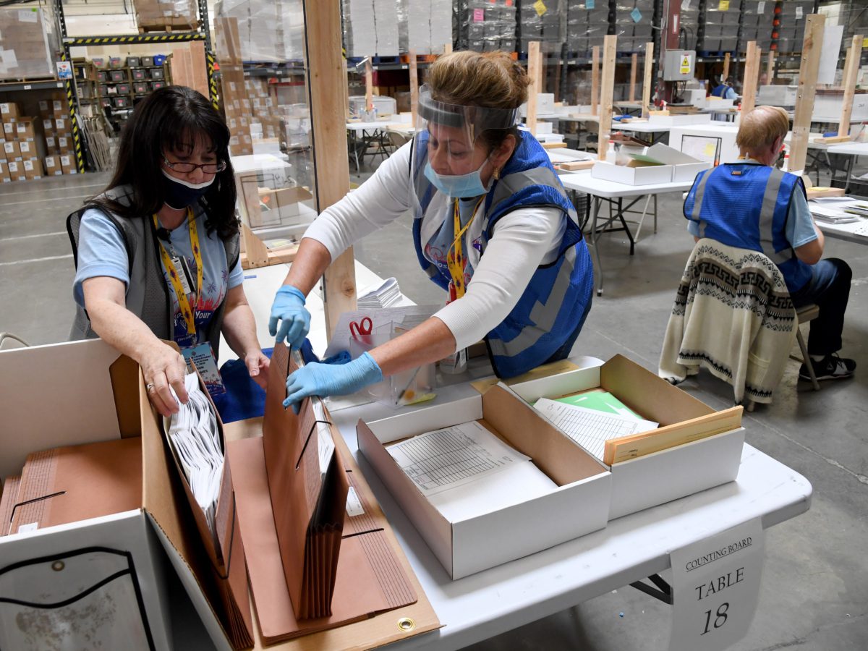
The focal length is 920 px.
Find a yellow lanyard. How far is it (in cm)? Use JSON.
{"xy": [174, 273], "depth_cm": 188.5}
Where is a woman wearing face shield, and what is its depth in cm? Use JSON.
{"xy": [459, 234], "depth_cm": 184.2}
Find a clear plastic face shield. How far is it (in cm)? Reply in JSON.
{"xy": [453, 148], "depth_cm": 171.9}
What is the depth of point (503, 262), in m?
1.622
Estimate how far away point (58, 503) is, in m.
1.452
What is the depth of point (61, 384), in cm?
154.1
